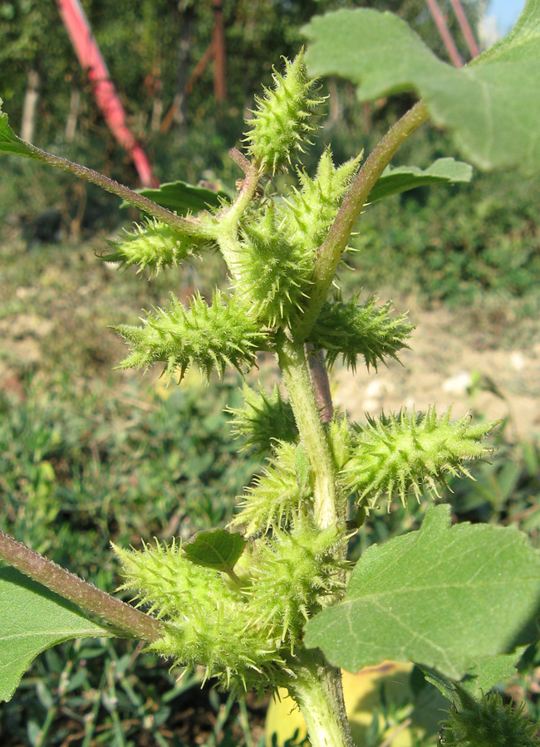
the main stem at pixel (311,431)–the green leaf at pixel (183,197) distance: 6.1 cm.
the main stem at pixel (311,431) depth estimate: 16.2 cm.
